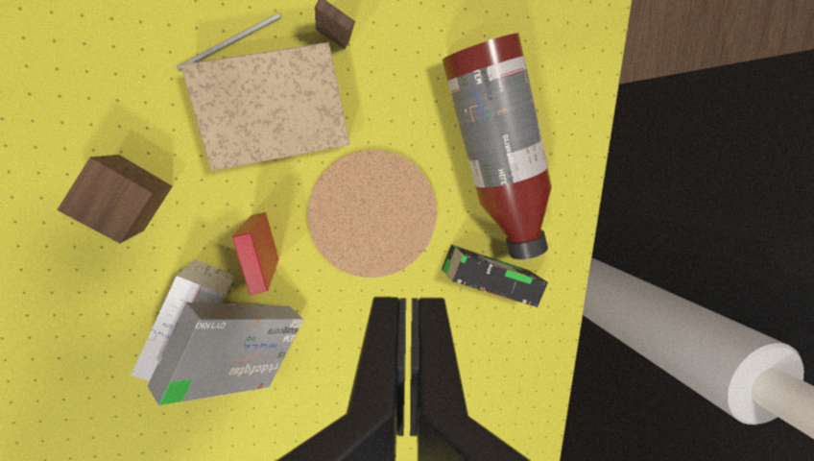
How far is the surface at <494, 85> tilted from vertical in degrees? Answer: Around 75°
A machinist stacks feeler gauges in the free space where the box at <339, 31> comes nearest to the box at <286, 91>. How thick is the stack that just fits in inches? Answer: Around 0.3 inches
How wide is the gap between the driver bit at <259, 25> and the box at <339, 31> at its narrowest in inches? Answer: Around 0.9 inches
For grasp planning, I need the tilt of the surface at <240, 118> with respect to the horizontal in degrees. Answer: Around 0°
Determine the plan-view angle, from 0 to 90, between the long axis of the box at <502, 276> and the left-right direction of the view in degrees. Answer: Around 21°
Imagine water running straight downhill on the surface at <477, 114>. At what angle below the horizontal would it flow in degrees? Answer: Around 48°
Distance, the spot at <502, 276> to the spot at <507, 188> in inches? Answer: Around 2.8 inches
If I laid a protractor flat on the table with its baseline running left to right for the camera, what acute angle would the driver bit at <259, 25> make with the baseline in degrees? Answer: Around 28°
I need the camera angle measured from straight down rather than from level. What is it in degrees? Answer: Around 17°
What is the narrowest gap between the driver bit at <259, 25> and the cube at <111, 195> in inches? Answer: Around 2.7 inches
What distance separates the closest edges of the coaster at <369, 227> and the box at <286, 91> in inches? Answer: Around 0.3 inches
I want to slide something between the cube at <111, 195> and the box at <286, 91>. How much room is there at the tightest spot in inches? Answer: Around 1.4 inches
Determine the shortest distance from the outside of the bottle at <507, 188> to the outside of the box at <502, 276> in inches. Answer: Around 0.3 inches
